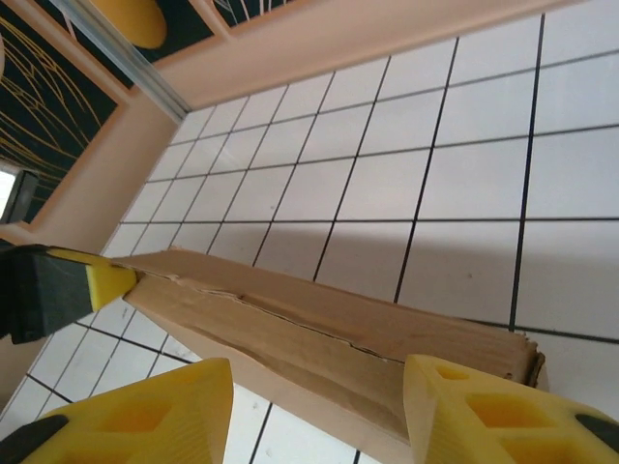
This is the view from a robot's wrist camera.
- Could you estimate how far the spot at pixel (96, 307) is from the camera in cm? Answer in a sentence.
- The camera is separated from the spot at pixel (96, 307) by 27.3 centimeters.
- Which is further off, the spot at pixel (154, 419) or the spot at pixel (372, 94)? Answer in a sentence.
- Checking the spot at pixel (154, 419) against the spot at pixel (372, 94), the farther from the camera turns out to be the spot at pixel (372, 94).
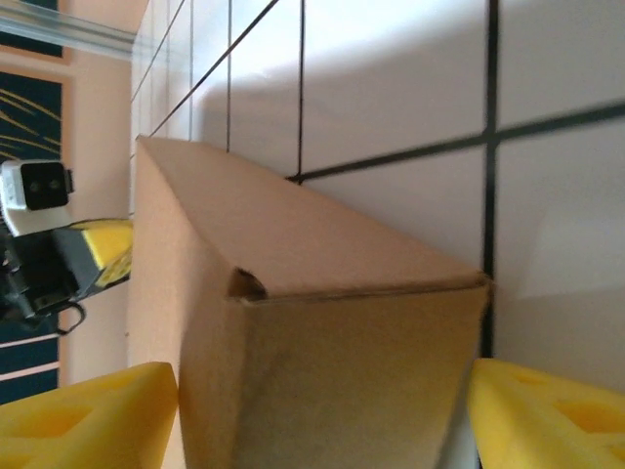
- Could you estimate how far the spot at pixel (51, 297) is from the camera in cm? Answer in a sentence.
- The camera is separated from the spot at pixel (51, 297) by 32.6 centimeters.
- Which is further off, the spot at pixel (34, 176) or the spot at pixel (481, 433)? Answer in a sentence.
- Checking the spot at pixel (34, 176) against the spot at pixel (481, 433), the farther from the camera turns out to be the spot at pixel (34, 176).
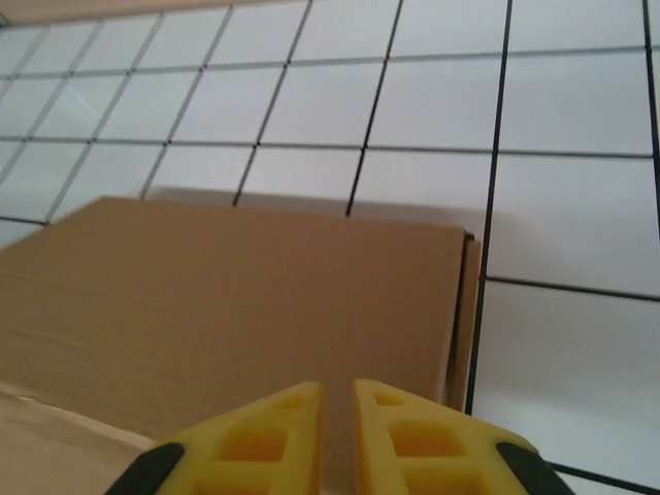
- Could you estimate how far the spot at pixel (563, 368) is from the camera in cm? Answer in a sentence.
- The camera is separated from the spot at pixel (563, 368) by 22.7 centimeters.
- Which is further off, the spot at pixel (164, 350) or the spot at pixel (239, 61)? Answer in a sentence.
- Checking the spot at pixel (164, 350) against the spot at pixel (239, 61), the farther from the camera turns out to be the spot at pixel (239, 61).
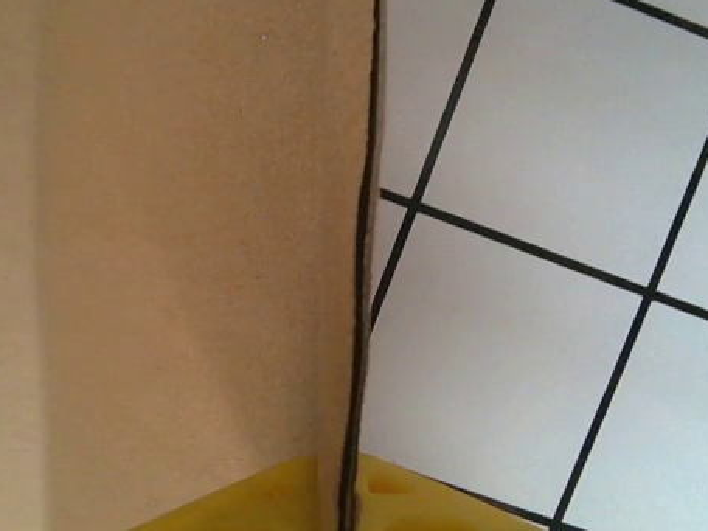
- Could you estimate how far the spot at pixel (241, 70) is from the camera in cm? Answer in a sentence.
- The camera is separated from the spot at pixel (241, 70) by 21.4 centimeters.
